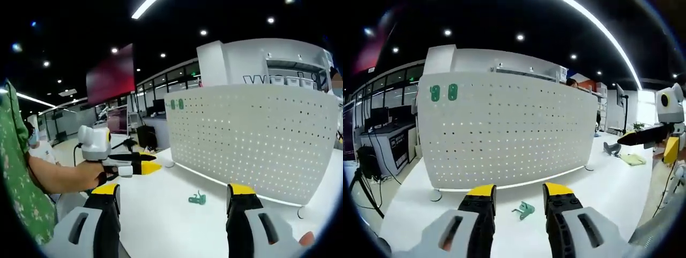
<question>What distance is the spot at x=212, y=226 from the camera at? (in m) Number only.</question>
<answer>0.23</answer>
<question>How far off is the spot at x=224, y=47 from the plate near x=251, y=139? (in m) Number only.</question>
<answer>2.91</answer>
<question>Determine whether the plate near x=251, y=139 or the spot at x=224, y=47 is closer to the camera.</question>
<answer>plate near x=251, y=139</answer>
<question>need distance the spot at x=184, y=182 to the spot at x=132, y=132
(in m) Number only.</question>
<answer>4.54</answer>
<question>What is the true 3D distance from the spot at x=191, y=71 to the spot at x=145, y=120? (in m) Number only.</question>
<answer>2.40</answer>
